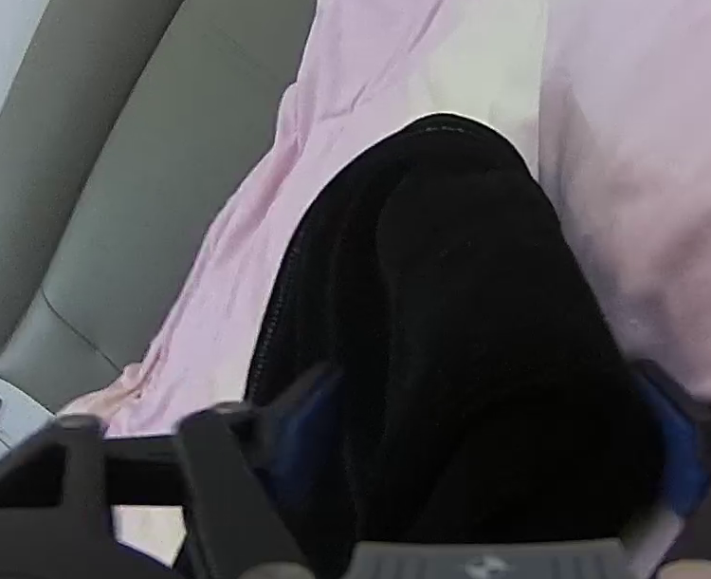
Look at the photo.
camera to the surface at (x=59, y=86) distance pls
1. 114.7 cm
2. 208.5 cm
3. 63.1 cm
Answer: 1
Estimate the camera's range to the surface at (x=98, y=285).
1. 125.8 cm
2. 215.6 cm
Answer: 1
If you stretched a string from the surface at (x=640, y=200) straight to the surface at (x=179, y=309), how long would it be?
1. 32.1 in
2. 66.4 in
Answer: 1
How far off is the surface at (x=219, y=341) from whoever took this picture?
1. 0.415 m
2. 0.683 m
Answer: 2
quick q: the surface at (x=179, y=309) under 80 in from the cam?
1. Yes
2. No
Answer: 1
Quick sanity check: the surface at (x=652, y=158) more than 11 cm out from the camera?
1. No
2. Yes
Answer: 2
